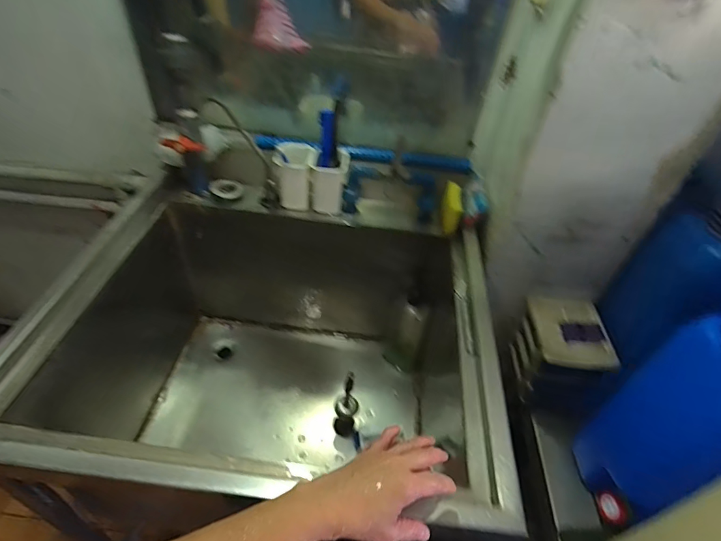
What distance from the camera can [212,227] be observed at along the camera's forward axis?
1.028m

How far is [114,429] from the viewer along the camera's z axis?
2.837 ft

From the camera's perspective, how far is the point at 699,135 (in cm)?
63.9

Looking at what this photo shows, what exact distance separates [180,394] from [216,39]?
82.3 centimetres

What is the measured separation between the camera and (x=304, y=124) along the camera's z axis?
3.449 ft

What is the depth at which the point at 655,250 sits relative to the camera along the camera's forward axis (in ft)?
2.440

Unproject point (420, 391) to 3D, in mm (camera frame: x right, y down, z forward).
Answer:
(156, 313, 1090)

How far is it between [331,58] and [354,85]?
74 millimetres

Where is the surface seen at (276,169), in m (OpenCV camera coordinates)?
(-0.177, -0.214, 0.889)

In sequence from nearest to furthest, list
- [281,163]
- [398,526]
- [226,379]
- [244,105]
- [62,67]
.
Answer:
1. [398,526]
2. [281,163]
3. [244,105]
4. [226,379]
5. [62,67]

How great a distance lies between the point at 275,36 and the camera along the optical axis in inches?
20.79

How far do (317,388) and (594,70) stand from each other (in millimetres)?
884

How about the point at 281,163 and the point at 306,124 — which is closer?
the point at 281,163

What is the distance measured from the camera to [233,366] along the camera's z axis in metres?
1.110

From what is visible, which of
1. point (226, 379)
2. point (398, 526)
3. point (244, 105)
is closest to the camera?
point (398, 526)

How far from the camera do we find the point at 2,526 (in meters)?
1.199

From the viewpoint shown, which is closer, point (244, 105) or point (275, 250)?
point (244, 105)

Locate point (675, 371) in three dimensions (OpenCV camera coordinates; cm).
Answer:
(43.3, 13.9, 57.8)

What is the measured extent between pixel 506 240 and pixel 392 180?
0.260 m

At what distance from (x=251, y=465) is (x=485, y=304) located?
0.438 metres

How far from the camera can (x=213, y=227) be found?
1.035 meters

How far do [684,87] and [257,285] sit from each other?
107.1cm
